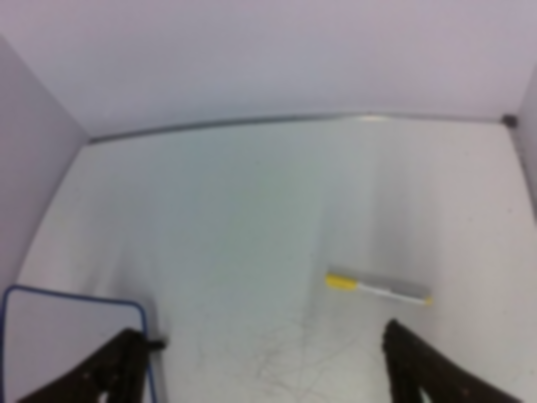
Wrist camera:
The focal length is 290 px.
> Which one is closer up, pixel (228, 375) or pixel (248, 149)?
pixel (228, 375)
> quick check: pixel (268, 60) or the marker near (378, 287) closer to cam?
the marker near (378, 287)
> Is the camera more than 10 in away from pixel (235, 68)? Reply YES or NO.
YES
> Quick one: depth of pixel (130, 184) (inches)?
23.7 in
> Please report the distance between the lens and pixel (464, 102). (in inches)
16.6 in
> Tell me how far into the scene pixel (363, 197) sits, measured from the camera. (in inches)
16.2 in
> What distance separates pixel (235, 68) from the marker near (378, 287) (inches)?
17.5 in
